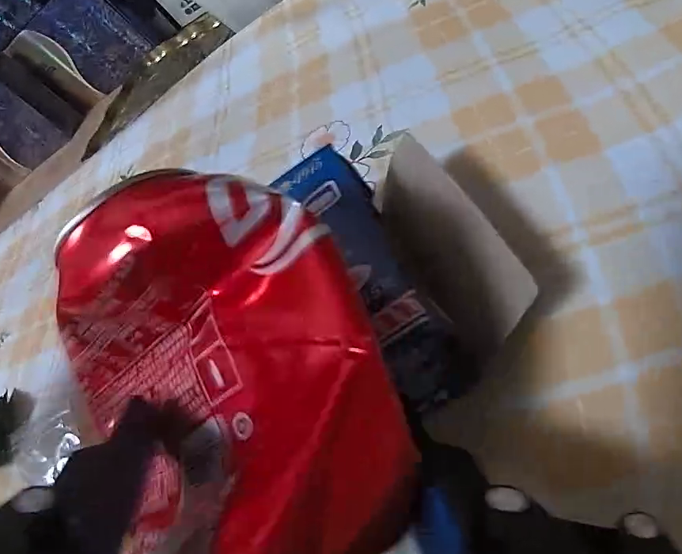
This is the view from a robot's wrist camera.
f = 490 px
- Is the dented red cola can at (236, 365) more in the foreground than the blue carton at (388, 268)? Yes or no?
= Yes.
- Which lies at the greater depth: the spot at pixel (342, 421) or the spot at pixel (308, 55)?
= spot at pixel (308, 55)
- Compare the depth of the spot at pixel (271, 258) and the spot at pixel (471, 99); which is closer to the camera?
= spot at pixel (271, 258)
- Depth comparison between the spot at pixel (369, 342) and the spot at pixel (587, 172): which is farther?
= spot at pixel (587, 172)
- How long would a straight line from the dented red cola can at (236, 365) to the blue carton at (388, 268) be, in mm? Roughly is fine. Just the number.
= 45
